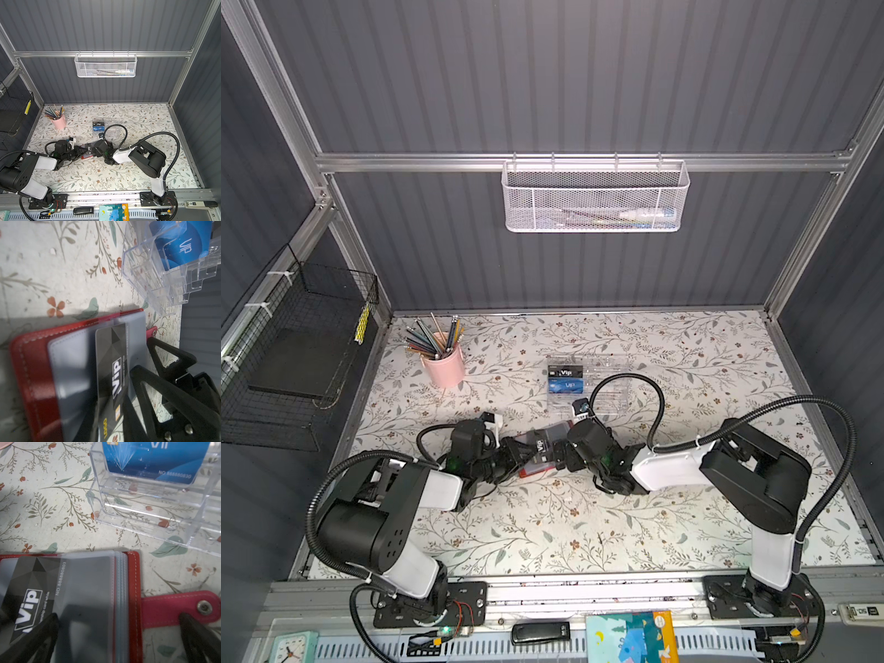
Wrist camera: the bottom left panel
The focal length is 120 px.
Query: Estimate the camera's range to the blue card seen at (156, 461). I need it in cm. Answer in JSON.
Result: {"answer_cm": 9.9}
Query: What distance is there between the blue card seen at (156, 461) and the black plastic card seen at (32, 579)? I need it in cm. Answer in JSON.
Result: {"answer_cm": 14.1}
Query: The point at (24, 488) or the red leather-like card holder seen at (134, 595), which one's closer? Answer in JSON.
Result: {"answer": "red leather-like card holder seen at (134, 595)"}
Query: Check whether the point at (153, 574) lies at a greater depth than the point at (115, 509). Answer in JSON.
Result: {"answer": false}
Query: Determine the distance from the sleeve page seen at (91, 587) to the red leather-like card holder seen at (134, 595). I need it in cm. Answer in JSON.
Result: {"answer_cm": 3.6}
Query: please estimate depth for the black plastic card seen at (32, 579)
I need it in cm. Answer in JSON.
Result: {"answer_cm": 11.4}
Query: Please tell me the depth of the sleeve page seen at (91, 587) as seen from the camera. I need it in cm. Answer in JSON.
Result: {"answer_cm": 10.4}
